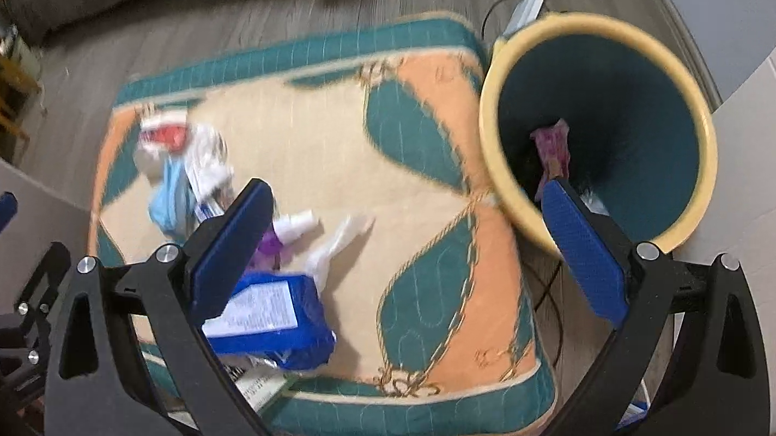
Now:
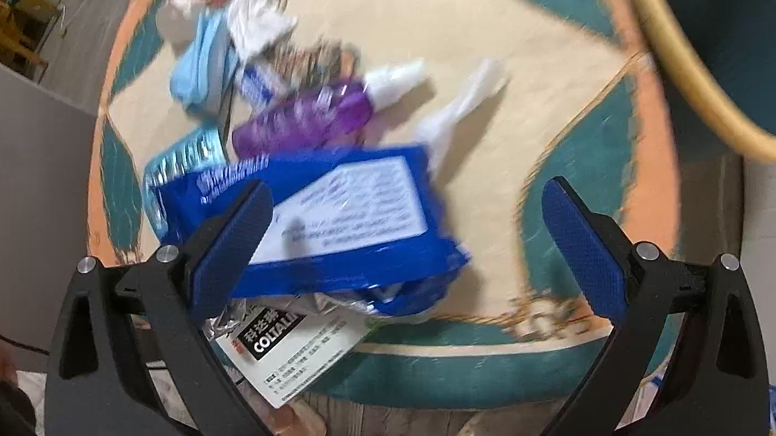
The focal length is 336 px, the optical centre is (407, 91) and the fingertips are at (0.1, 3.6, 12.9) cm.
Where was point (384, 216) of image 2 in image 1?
[275, 315]
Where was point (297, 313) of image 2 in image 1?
[241, 368]
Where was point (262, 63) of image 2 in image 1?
[212, 202]
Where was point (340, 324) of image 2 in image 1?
[268, 376]
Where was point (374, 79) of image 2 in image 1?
[280, 225]
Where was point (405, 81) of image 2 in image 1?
[300, 226]
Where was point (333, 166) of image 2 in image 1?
[248, 285]
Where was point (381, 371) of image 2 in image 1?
[301, 410]
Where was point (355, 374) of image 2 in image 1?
[284, 411]
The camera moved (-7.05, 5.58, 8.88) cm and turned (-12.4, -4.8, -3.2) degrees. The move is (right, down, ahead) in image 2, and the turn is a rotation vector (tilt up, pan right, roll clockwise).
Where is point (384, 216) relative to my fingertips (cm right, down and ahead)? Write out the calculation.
Same point in image 1: (275, 315)
Lens distortion: too large to triangulate
Estimated depth ≈ 12.7 cm
Right of the camera ≈ -0.9 cm
Down from the camera ≈ 5.0 cm
Offset = (right, down, depth) − fingertips = (-0.9, 5.0, 12.7) − (0.1, 3.6, 12.9) = (-1.0, 1.4, -0.2) cm
Between the fingers? maybe
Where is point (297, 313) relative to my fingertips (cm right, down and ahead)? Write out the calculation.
Same point in image 1: (241, 368)
Lens distortion: too large to triangulate
Estimated depth ≈ 14.2 cm
Right of the camera ≈ -5.8 cm
Down from the camera ≈ 11.7 cm
Offset = (right, down, depth) − fingertips = (-5.8, 11.7, 14.2) − (0.1, 3.6, 12.9) = (-5.9, 8.1, 1.3) cm
Between the fingers? no
